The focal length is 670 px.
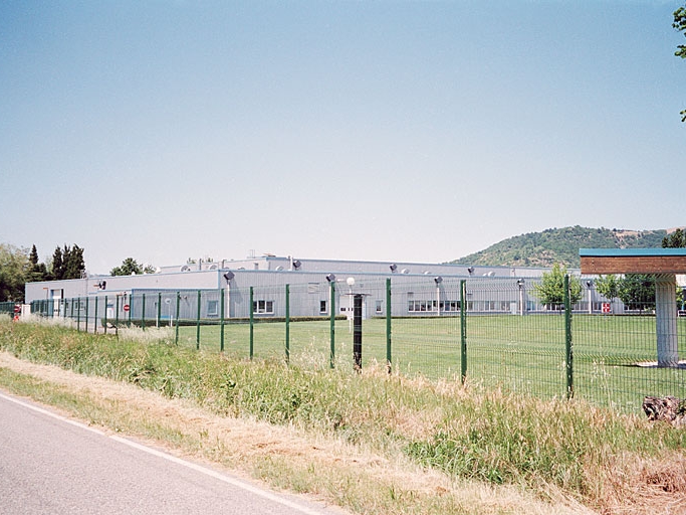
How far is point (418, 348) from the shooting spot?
92.8ft

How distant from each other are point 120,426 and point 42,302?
138 feet

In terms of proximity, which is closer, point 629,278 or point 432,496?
point 432,496

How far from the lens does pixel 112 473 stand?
25.1 ft

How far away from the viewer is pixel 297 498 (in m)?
6.81

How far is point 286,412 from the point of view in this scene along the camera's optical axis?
427 inches

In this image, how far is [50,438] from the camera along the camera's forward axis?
9.67m

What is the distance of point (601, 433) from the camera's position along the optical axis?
8.10 metres

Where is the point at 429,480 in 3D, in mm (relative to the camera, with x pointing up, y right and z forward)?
(-2432, 945, 7346)

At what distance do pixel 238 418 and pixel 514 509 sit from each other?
5.66m

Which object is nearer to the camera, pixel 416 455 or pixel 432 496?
pixel 432 496

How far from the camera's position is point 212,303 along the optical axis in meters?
59.7

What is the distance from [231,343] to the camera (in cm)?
2820

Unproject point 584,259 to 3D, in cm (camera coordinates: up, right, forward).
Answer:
(-4, 699, 1946)

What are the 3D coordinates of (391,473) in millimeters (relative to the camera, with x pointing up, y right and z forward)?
(-2428, 544, 7575)

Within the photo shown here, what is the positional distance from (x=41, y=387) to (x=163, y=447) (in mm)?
7139

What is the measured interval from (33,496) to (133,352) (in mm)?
11528

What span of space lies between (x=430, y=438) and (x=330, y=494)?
262 centimetres

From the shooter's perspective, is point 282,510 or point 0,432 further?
point 0,432

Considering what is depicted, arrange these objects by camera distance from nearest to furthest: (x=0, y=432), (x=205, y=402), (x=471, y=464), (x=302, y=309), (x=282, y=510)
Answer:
(x=282, y=510) < (x=471, y=464) < (x=0, y=432) < (x=205, y=402) < (x=302, y=309)

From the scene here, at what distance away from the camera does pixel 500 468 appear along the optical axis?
770 centimetres

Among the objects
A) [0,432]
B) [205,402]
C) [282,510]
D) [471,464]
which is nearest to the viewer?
[282,510]

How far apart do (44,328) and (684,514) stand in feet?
93.3
